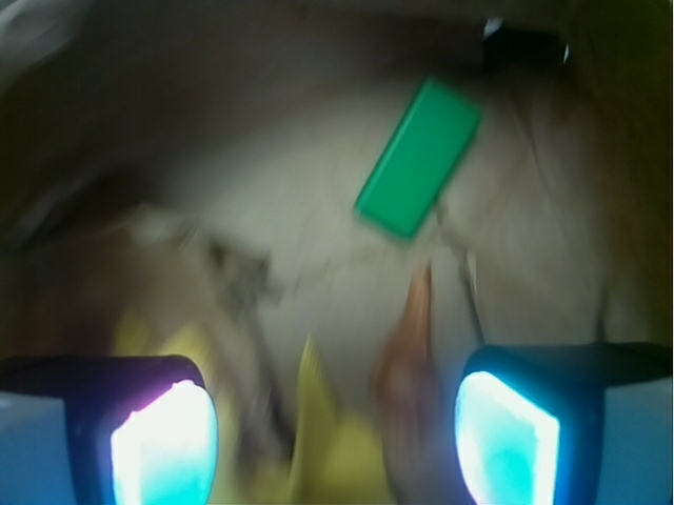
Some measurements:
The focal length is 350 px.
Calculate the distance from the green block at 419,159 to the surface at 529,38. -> 8.1 cm.
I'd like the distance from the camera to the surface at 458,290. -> 16.2 cm.
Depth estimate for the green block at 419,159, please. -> 15.8 cm.
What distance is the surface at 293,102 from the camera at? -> 16.3 cm.
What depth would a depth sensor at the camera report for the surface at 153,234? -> 15.8 cm.
